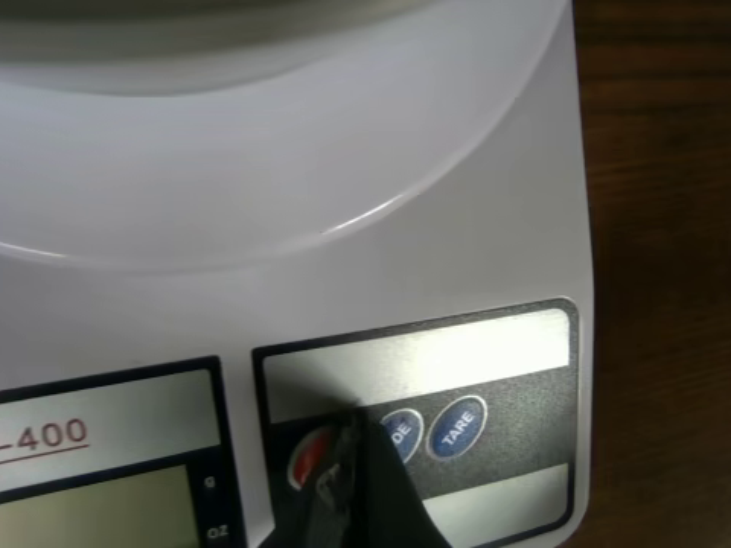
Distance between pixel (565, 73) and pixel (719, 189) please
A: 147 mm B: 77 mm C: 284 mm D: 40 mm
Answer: B
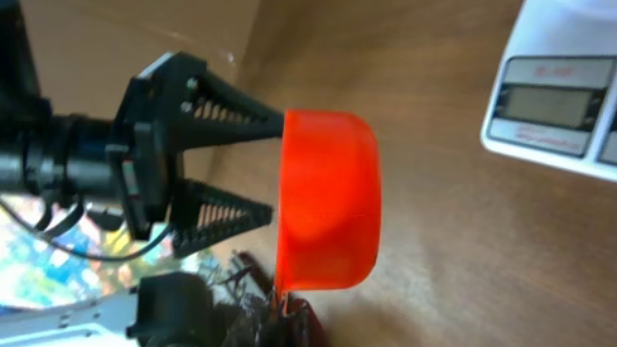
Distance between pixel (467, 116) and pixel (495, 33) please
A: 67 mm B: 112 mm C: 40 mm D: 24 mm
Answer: A
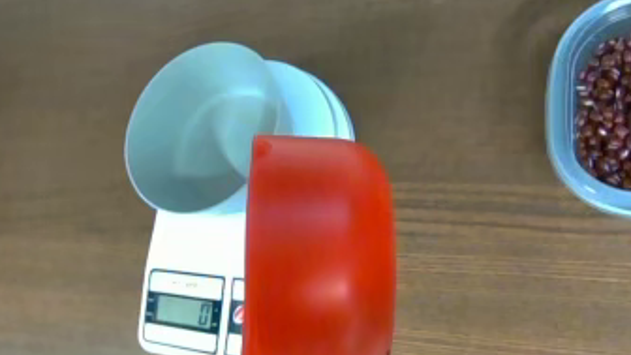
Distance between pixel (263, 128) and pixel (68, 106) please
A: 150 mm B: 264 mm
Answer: B
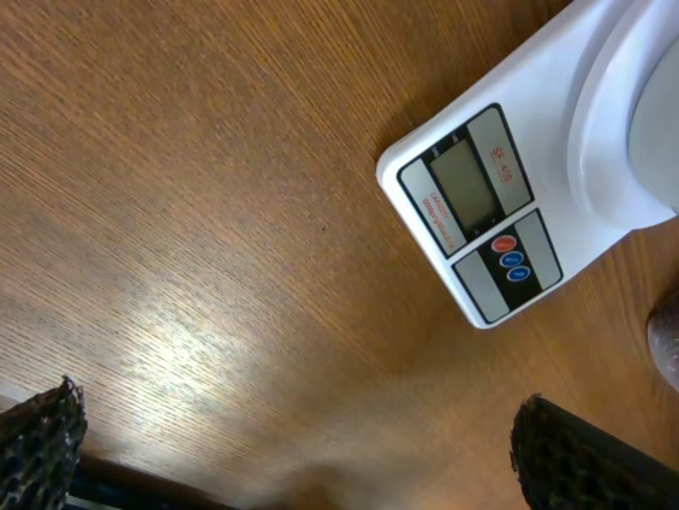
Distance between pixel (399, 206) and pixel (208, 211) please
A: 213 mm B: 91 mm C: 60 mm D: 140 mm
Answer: B
